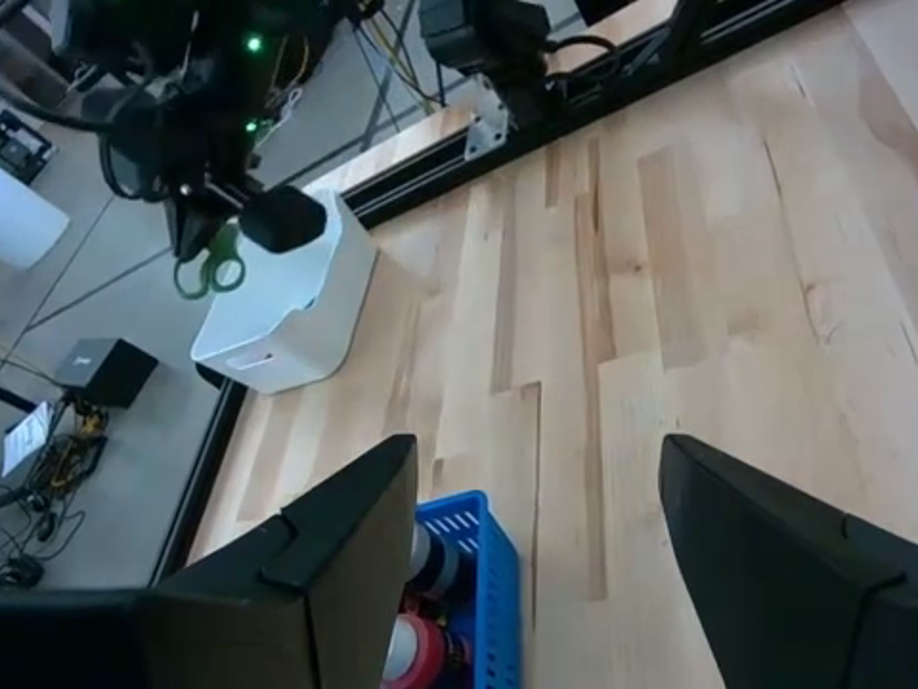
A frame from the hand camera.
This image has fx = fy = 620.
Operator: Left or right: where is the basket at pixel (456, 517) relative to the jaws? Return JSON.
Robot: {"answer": "left"}
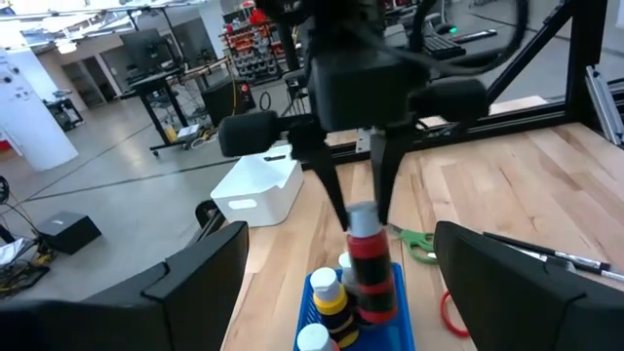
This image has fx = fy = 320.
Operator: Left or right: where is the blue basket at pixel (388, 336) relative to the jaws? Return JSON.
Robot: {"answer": "right"}
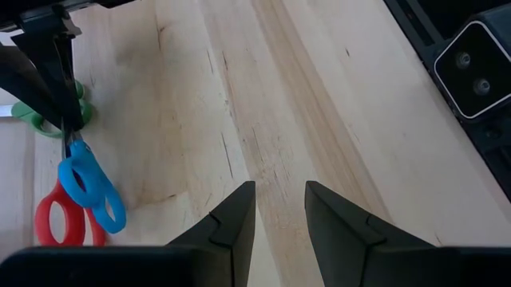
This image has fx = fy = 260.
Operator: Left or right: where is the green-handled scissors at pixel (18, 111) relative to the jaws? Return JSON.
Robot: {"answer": "left"}
